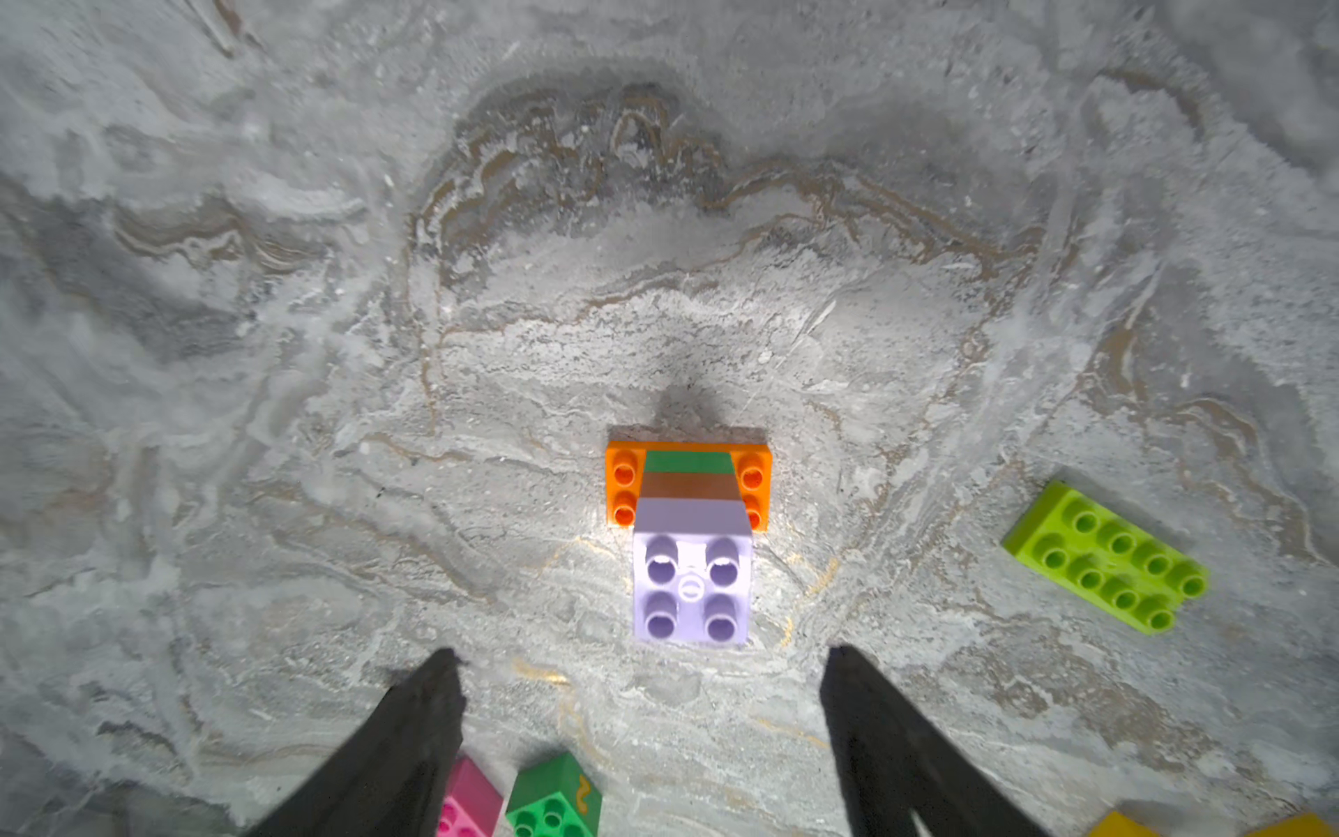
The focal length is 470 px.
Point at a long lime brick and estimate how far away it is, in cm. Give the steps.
Pixel: (1105, 559)
Opposite edges: (1026, 513), (1181, 605)
Span in pixels = √((1181 - 1026)² + (605 - 513)²) = 180 px
Physical span ≈ 6.7 cm
Depth = focal length · physical span / span in pixels = 470 · 6.7 / 180 = 17.5 cm
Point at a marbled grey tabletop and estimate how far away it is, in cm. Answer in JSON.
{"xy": [289, 362], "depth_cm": 18.8}
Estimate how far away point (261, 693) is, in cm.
22.8
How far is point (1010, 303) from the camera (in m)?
0.17
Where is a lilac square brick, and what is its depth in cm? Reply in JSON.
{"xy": [691, 581], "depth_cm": 12.2}
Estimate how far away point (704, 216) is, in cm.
16.7
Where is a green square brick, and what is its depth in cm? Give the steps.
Pixel: (687, 462)
Opposite edges: (645, 462), (731, 462)
Span in pixels = 731 - 645 = 86 px
Physical span ≈ 3.1 cm
Depth = focal length · physical span / span in pixels = 470 · 3.1 / 86 = 16.9 cm
